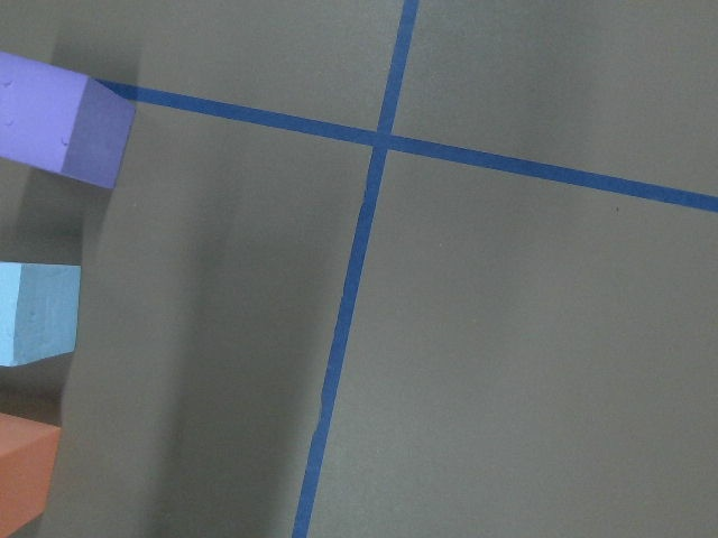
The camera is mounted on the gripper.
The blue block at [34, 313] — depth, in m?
Approximately 0.320 m.
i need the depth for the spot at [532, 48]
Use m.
It's 0.355 m away.
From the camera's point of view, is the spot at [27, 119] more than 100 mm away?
yes
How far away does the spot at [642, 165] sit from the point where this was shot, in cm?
I'd estimate 35.1 cm.
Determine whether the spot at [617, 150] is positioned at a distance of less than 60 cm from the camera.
yes
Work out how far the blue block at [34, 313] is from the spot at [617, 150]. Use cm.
About 39.2 cm.
